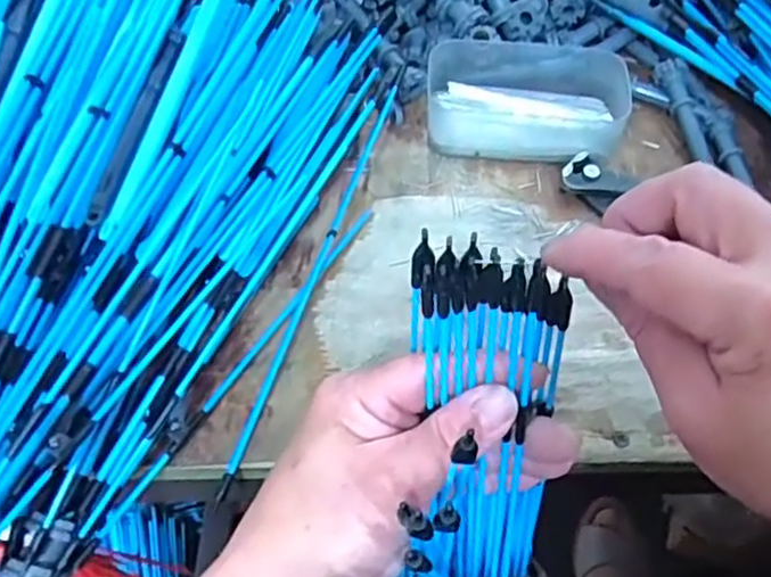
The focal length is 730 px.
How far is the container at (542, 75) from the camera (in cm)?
44.6
